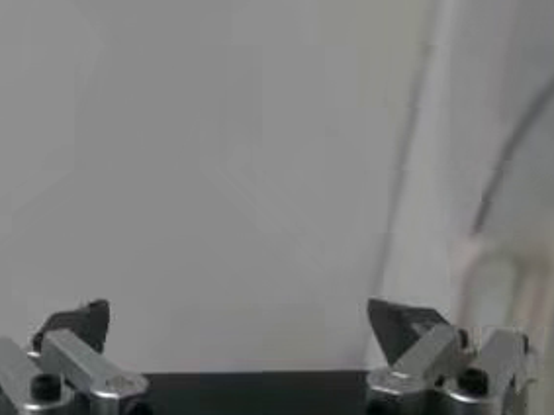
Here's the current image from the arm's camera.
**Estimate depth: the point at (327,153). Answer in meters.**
It's roughly 0.655 m from the lens.

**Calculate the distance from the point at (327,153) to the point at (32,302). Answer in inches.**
Around 13.6 in.

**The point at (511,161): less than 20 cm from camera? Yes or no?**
no

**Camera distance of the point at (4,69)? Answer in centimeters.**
It's about 60.2 cm away.

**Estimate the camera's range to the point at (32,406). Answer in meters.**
Its depth is about 0.147 m.

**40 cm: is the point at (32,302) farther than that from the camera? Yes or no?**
yes

